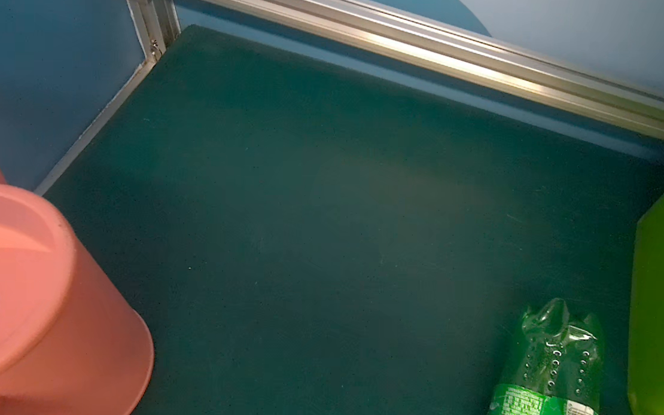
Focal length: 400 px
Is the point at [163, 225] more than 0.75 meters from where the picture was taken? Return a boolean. False
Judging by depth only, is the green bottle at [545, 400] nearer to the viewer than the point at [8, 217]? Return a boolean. False
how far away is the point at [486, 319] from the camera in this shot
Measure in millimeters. 305
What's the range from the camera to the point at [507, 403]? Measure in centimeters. 24.2
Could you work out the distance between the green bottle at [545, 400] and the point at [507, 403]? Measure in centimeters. 2.4
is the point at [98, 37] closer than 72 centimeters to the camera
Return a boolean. True
